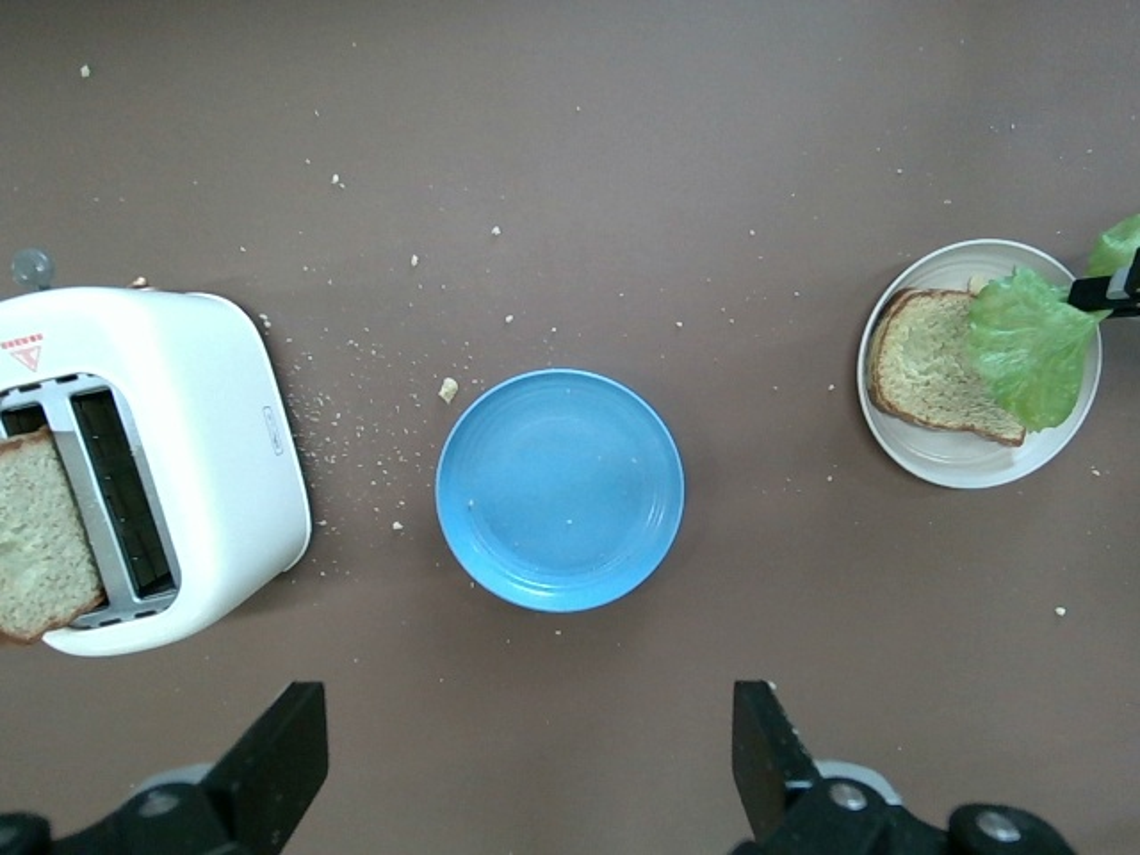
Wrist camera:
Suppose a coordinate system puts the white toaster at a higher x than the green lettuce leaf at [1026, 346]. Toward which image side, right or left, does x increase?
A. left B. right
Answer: A
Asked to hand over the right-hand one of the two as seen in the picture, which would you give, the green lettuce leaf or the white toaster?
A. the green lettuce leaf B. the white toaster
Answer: A
